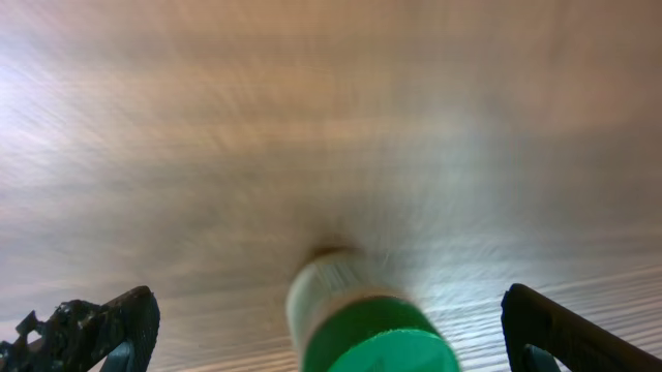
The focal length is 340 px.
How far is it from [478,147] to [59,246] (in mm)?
251

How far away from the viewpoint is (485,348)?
25.2 cm

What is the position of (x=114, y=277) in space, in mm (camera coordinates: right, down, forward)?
(-120, 50, 183)

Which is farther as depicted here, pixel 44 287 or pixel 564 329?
pixel 44 287

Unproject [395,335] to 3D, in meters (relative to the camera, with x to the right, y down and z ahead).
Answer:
(0.025, 0.058, 0.131)

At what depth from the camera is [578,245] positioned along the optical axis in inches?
10.06

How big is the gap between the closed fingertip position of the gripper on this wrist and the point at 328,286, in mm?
77

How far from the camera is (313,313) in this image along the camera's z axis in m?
0.16

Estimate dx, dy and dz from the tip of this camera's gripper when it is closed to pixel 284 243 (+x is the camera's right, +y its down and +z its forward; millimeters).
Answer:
(-27, 0, 107)

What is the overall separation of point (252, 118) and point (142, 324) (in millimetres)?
124

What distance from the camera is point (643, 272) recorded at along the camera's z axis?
27.7 cm

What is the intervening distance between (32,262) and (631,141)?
396 millimetres

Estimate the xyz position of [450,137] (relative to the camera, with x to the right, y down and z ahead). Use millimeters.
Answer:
(76, -31, 216)

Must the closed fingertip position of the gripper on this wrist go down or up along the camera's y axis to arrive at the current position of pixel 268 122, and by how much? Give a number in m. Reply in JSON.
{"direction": "up", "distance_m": 0.070}

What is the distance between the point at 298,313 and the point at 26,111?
16.7 centimetres

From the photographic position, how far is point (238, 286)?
0.20 meters

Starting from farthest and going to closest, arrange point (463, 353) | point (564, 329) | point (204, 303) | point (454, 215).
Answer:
1. point (463, 353)
2. point (454, 215)
3. point (204, 303)
4. point (564, 329)

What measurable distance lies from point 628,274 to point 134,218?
0.37 m

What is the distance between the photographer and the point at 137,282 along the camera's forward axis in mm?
186

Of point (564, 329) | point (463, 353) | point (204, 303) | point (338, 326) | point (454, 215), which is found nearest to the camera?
point (564, 329)

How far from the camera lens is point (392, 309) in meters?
0.14

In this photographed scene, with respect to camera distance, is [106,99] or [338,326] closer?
[338,326]

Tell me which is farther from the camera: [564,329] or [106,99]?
[106,99]

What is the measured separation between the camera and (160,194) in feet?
0.59

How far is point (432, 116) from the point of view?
210 millimetres

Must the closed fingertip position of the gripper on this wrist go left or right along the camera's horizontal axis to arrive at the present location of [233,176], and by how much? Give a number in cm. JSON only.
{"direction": "left", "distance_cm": 5.4}

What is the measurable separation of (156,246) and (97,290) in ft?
0.13
